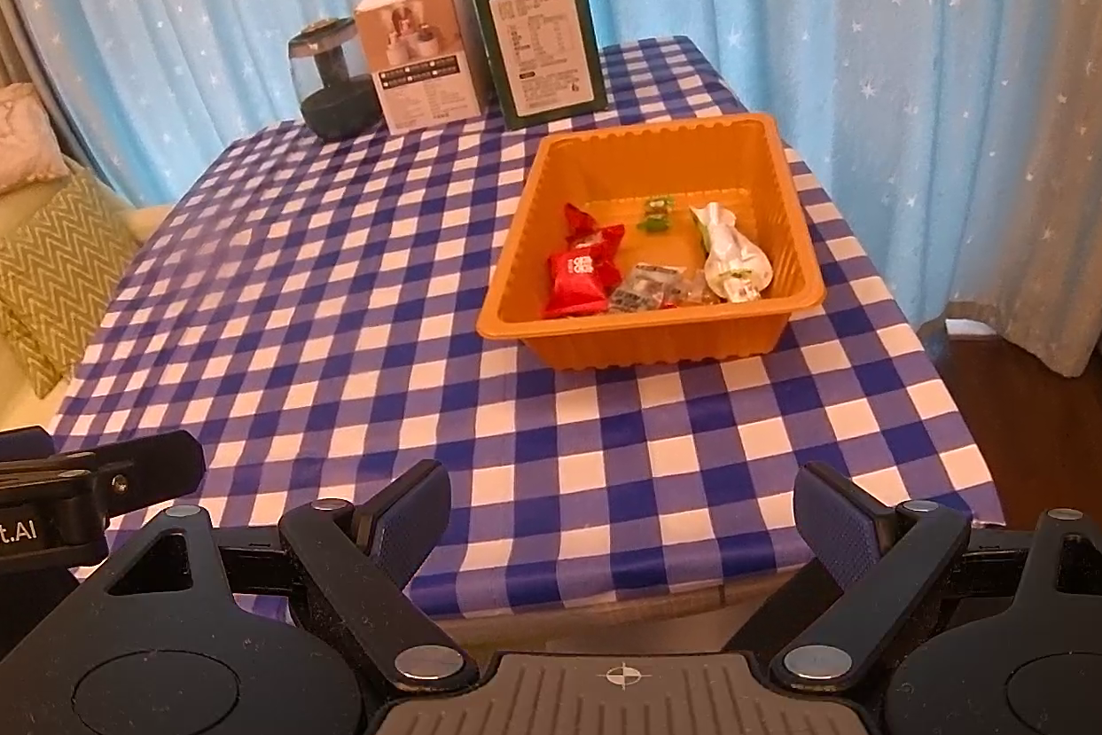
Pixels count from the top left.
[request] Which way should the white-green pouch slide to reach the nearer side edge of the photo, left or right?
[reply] Right.
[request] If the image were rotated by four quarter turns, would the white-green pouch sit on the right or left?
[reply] Right.
